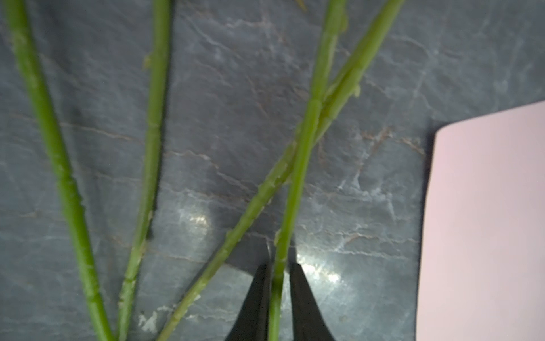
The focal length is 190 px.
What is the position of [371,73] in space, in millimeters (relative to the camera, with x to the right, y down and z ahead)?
(37, -34, 75)

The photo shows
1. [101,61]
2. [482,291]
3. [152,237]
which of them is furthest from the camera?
[482,291]

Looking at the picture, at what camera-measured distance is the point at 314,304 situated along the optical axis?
6.8 centimetres

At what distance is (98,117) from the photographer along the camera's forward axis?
2.78 inches

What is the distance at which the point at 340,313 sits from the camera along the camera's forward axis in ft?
0.362

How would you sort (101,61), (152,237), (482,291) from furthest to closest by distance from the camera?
(482,291)
(152,237)
(101,61)

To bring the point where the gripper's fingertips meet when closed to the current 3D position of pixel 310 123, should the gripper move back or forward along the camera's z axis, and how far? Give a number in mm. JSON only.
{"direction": "back", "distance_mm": 19}

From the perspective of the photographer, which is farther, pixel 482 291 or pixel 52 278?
pixel 482 291

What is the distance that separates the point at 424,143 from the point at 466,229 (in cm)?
5.5

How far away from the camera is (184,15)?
0.064 m

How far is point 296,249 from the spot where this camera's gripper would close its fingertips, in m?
0.017

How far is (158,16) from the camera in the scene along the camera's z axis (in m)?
0.063

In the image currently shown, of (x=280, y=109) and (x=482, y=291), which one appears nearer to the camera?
(x=280, y=109)

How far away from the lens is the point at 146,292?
0.311 feet

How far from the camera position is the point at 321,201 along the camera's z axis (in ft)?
0.291

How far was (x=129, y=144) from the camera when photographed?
2.93 inches

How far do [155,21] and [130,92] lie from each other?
2.4 centimetres

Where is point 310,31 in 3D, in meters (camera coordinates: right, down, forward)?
(0.013, -0.046, 0.069)

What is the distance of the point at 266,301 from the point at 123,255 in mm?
68

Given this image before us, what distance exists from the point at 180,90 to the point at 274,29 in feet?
0.129

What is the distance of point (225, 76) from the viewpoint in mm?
71

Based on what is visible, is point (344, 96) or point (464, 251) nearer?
point (344, 96)

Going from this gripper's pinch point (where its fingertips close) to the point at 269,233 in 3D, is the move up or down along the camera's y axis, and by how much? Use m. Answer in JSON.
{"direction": "up", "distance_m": 0.022}

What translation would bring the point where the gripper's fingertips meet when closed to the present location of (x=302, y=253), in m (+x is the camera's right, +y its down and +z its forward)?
(0.014, -0.011, 0.002)

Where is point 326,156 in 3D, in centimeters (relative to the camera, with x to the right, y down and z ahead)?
(2.2, -0.4, 8.3)

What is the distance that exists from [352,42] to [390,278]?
0.368 ft

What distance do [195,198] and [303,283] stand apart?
0.056 m
